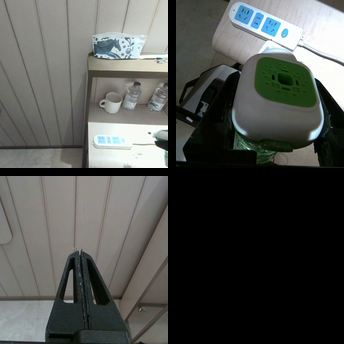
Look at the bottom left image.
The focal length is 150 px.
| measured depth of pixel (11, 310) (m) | 1.04 |
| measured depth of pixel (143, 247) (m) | 0.82 |
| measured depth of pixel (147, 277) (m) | 0.75 |
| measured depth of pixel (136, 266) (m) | 0.92 |
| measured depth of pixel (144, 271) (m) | 0.80 |
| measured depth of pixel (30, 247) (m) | 0.75 |
